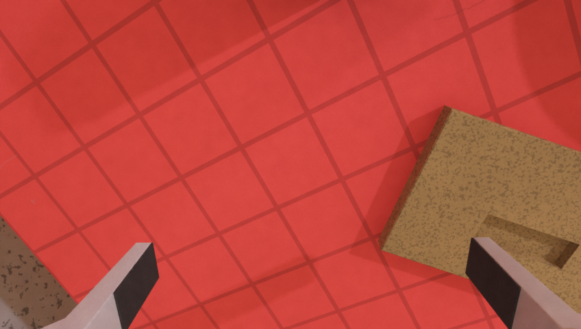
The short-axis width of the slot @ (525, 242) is 13 millimetres.
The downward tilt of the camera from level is 69°.
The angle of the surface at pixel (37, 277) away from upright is 0°.
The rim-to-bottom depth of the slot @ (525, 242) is 4 millimetres.
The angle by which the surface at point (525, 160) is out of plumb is 90°.
